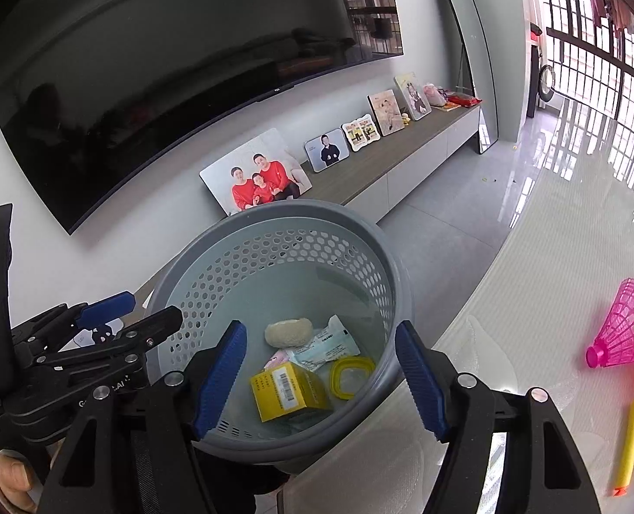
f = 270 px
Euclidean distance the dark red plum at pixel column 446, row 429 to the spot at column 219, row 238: no dark red plum in this image
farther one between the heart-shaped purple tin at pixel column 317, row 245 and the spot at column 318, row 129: can't see any heart-shaped purple tin
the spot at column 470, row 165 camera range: 57.1 in
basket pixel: column 388, row 245
